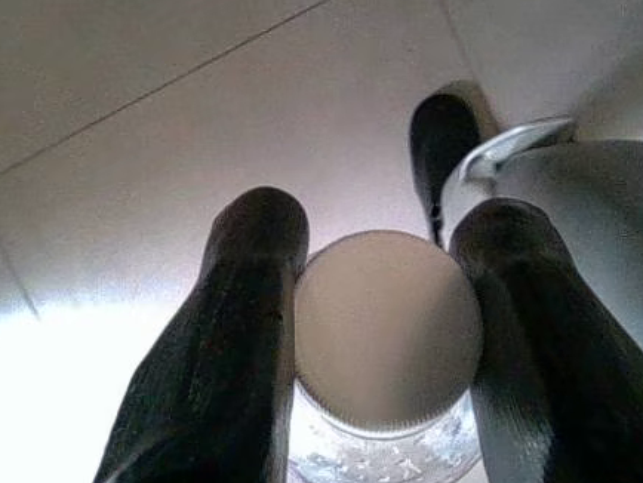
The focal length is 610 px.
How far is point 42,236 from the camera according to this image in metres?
0.688

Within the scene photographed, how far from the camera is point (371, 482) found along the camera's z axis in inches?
3.87

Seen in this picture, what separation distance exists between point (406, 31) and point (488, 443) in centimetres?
53.6

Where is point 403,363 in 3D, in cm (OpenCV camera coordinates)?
(1.1, 1.6, 8.2)

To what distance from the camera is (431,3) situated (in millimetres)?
553

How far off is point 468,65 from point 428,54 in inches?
1.58

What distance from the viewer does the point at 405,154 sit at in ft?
1.971

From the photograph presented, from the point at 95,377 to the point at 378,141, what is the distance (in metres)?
0.436

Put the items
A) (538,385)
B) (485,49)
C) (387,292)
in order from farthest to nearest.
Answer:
1. (485,49)
2. (387,292)
3. (538,385)

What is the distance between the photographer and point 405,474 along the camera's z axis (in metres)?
0.097

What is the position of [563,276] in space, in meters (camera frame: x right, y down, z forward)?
(0.030, 0.004, 0.075)

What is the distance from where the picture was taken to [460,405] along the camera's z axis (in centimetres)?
9.0

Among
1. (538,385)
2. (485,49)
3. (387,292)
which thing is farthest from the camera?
(485,49)

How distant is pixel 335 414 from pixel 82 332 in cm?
69.8

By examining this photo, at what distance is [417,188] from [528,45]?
173mm

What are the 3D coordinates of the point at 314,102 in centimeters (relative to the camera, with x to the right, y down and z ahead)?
(-0.7, -14.0, 59.7)

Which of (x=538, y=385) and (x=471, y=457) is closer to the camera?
(x=538, y=385)

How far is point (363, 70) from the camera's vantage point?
582 mm

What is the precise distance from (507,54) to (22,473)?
2.539 ft

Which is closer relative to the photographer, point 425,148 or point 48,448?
point 425,148

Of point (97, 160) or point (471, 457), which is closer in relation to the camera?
point (471, 457)

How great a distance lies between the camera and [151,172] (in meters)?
0.643

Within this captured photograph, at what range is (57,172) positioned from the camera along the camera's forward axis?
662 mm
